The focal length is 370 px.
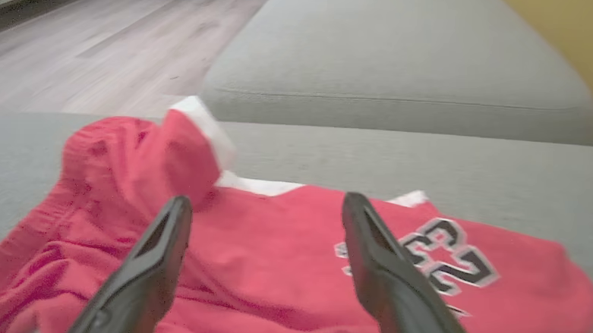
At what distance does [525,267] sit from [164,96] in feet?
4.111

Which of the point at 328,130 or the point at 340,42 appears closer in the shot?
the point at 328,130

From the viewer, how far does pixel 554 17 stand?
70.1 cm

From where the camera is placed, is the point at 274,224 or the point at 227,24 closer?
the point at 274,224

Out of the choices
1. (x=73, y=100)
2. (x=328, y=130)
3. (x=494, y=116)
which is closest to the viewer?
(x=328, y=130)

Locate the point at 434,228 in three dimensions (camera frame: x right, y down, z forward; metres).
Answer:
(0.068, 0.031, 0.193)

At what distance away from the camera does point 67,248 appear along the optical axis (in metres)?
0.175

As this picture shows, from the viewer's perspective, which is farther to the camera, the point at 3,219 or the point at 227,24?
the point at 227,24

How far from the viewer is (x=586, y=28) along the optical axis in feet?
1.959

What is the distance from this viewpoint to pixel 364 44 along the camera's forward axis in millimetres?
573

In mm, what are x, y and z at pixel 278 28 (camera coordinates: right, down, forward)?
(-32, -239, 654)

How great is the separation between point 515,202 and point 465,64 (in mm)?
313

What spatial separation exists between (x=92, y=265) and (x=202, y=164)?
73 millimetres

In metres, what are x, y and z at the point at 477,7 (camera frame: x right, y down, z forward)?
(0.342, -0.303, 0.747)

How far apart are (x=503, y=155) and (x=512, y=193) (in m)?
0.060

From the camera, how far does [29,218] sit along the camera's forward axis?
0.598 ft

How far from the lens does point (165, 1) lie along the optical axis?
2.381 metres

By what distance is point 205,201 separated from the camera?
0.192 m

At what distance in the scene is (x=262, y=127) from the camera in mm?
366

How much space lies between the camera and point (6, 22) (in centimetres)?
212.6

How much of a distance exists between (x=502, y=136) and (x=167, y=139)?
1.523 ft

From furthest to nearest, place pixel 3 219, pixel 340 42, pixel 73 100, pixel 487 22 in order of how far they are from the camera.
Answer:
1. pixel 73 100
2. pixel 487 22
3. pixel 340 42
4. pixel 3 219

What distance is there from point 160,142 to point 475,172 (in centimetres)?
24.2
